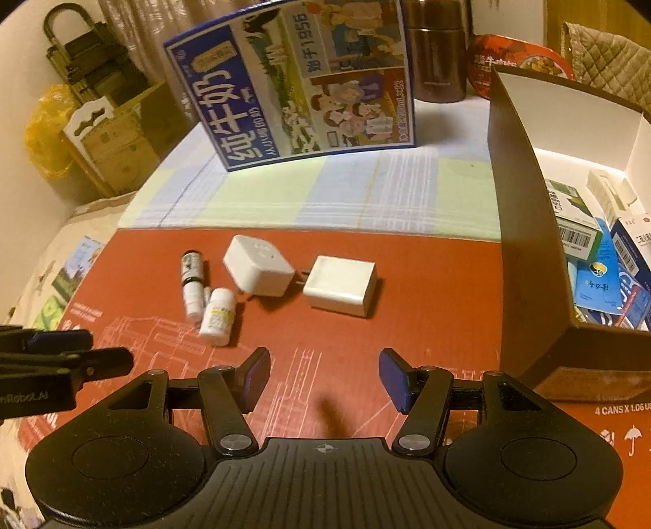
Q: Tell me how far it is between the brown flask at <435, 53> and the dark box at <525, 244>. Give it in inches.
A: 15.5 inches
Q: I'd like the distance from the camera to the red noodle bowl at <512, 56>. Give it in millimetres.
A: 330 millimetres
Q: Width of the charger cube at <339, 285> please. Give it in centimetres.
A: 5.5 centimetres
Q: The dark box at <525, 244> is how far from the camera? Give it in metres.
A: 0.170 metres
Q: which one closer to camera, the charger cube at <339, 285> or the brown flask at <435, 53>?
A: the charger cube
